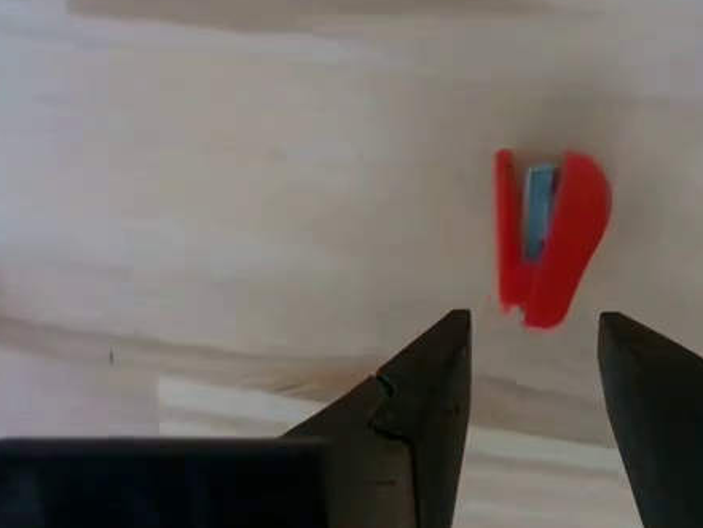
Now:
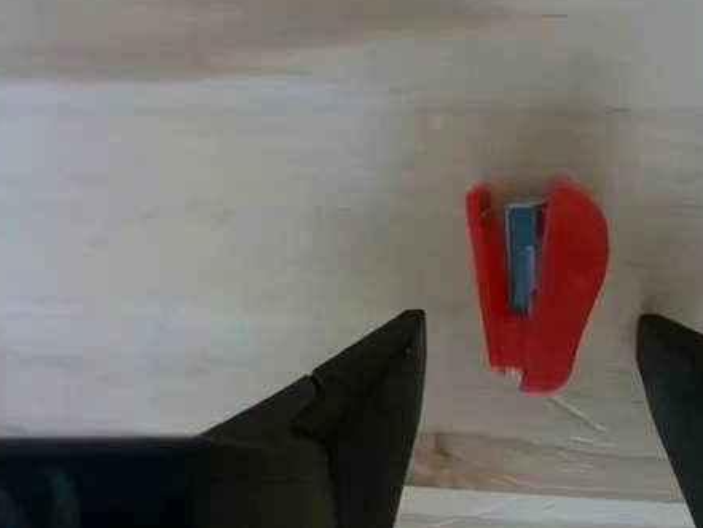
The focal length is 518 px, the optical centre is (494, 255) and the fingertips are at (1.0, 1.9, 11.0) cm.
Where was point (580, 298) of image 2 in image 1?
[579, 255]
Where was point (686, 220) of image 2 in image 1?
[676, 195]
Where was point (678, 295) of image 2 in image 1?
[662, 257]
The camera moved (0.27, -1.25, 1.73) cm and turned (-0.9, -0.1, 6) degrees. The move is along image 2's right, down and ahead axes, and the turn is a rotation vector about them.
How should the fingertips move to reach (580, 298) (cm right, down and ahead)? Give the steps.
Same point in image 1: (579, 255)
Lens distortion: small
Corrected for the turn = (579, 255) rotated by (0.9, 0.1, -6) degrees = (579, 238)
Shift in y = 238 - 298 = -60 px
Pixels from centre = 238 - 255 = -17 px
Depth = (focal length × move down - pixels from centre × move ahead) / shift = (518 × (-1.25) - (-17) × 1.73) / (-60) = (-647.5 - (-29.41)) / (-60) = -618.09 / (-60) = 10.3 cm
Right of the camera = (x - centre x) × depth / focal length = (580 - 494) × 10.3 / 518 = 1.7 cm
Down from the camera = (y - centre y) × depth / focal length = (298 - 255) × 10.3 / 518 = 0.9 cm
Offset = (right, down, depth) - fingertips = (1.7, 0.9, 10.3) - (1.0, 1.9, 11.0) = (0.7, -1.0, -0.7) cm
Between the fingers? maybe
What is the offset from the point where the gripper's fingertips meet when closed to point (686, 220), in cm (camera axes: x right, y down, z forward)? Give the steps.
Same point in image 1: (676, 195)
Lens distortion: small
Corrected for the turn = (676, 195) rotated by (0.9, 0.1, -6) degrees = (670, 168)
Shift in y = 168 - 220 = -52 px
Pixels from centre = 168 - 255 = -87 px
Depth = (focal length × move down - pixels from centre × move ahead) / shift = (518 × (-1.25) - (-87) × 1.73) / (-52) = (-647.5 - (-150.51)) / (-52) = -496.99 / (-52) = 9.6 cm
Right of the camera = (x - centre x) × depth / focal length = (686 - 494) × 9.6 / 518 = 3.6 cm
Down from the camera = (y - centre y) × depth / focal length = (220 - 255) × 9.6 / 518 = -0.6 cm
Offset = (right, down, depth) - fingertips = (3.6, -0.6, 9.6) - (1.0, 1.9, 11.0) = (2.6, -2.5, -1.4) cm
Between the fingers? no
